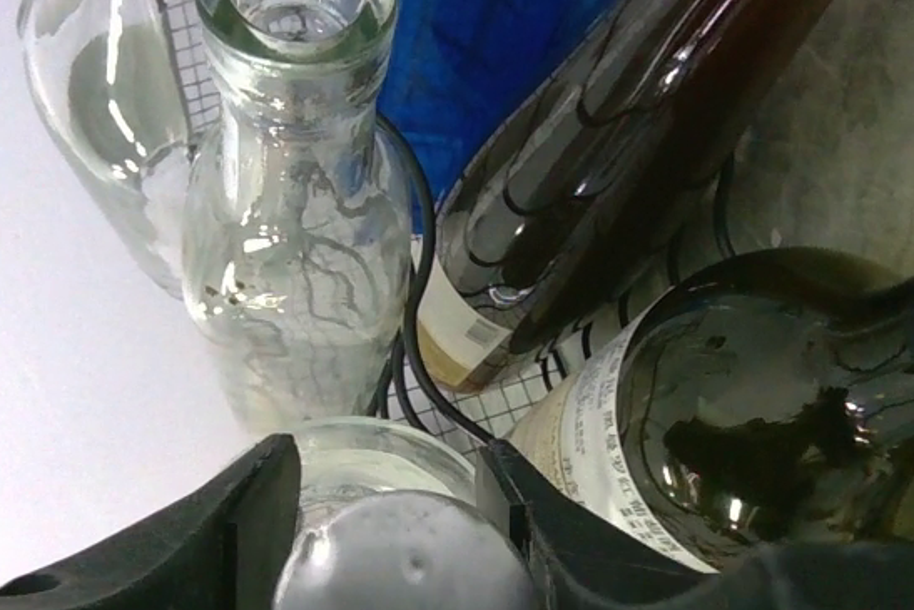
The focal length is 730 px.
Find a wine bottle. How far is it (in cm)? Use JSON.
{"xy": [562, 213], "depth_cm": 21.0}
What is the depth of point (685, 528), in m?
0.154
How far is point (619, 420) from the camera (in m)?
0.161
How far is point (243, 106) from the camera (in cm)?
12.1
